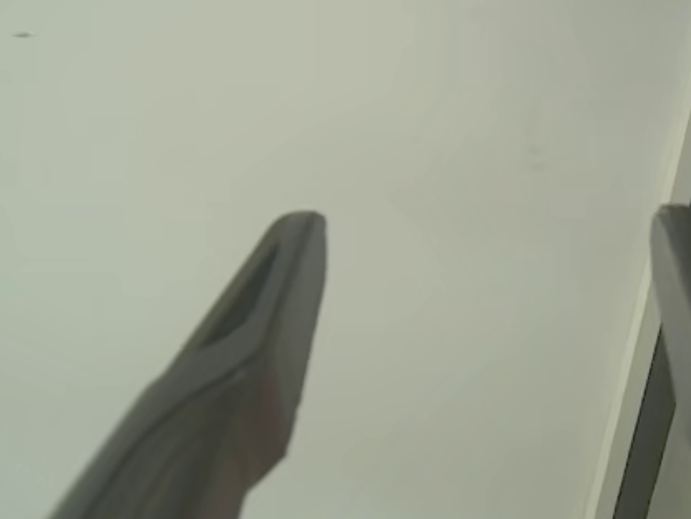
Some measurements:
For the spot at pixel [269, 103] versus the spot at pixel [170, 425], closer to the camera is the spot at pixel [170, 425].
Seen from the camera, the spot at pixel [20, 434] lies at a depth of 73 centimetres.
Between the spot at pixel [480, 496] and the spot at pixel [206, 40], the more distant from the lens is the spot at pixel [480, 496].
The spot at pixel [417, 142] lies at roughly 66 centimetres from the camera.
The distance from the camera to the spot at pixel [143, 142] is 64 centimetres.
